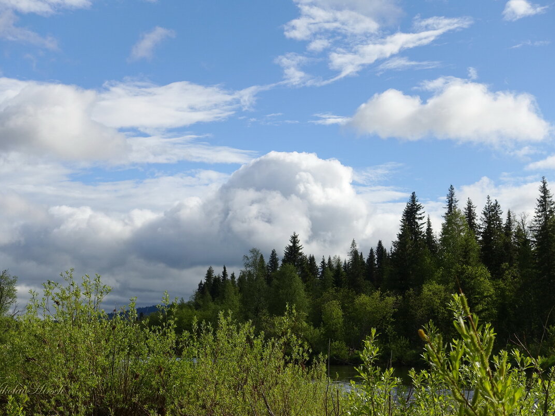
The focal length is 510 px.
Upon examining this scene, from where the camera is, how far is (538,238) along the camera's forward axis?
4172 centimetres

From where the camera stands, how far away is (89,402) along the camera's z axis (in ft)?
22.1

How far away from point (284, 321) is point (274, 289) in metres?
59.3

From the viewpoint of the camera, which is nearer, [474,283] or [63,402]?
[63,402]

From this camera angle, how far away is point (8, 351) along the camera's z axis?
7.58 metres

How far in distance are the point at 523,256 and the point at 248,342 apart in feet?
142

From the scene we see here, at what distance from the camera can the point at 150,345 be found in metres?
7.33

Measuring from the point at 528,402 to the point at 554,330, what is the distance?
1381 inches

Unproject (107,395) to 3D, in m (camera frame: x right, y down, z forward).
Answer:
(-2.25, 2.49, 6.65)

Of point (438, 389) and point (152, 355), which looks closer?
point (438, 389)

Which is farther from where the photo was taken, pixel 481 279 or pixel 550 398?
pixel 481 279

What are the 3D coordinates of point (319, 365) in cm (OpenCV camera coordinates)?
(79, 301, 968)

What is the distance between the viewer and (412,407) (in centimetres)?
414

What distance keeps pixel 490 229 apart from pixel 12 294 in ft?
167

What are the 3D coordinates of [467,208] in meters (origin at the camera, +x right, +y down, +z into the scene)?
(27.29, 0.05, 72.89)

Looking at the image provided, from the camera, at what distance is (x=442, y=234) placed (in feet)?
194

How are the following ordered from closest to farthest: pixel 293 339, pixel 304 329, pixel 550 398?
pixel 550 398 → pixel 293 339 → pixel 304 329

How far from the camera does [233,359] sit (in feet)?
23.9

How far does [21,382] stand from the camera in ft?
22.6

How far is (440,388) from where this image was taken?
4.44 metres

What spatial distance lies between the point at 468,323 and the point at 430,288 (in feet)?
158

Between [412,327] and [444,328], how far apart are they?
3549mm

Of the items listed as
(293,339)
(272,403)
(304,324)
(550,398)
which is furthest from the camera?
(304,324)
